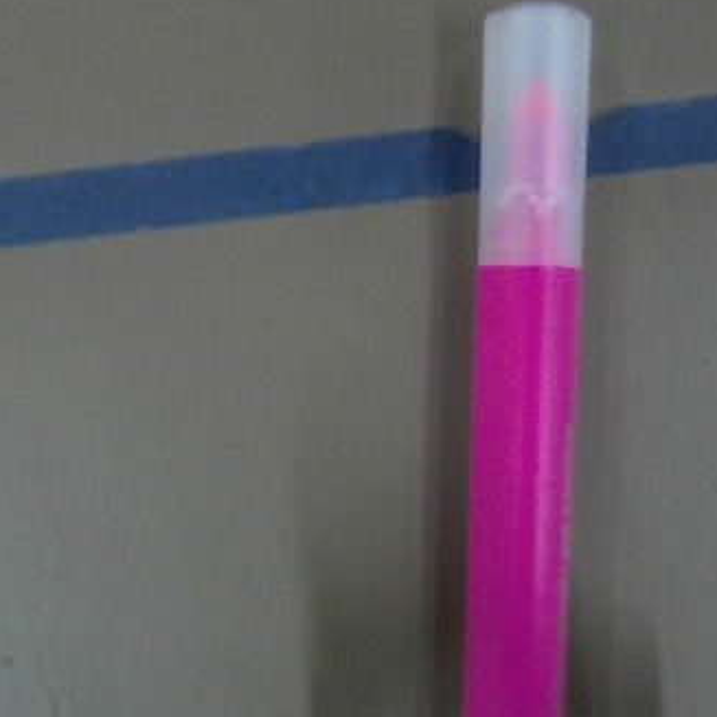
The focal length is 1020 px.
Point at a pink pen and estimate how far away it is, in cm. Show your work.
Pixel: (522, 575)
Edges: (469, 449), (570, 453)
Size in the image = sqrt((570 - 469)^2 + (453 - 449)^2) = 101 px
Real size ≈ 1.5 cm
Depth = focal length * real size / size in the image = 1020 * 1.5 / 101 = 15.1 cm
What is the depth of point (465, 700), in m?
0.165
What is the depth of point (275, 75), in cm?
15.1
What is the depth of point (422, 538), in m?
0.162
